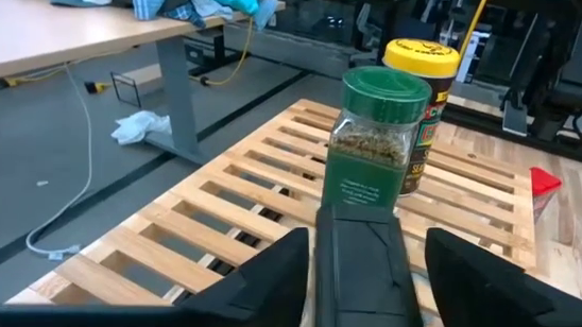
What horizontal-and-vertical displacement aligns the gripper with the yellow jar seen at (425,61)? Right 2.0 inches; up 2.2 inches
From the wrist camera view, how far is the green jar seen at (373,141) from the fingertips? Approx. 3.0 inches
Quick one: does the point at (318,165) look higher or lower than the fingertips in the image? Higher
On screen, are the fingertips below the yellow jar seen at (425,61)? Yes
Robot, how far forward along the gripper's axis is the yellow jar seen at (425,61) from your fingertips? Approx. 5.3 inches
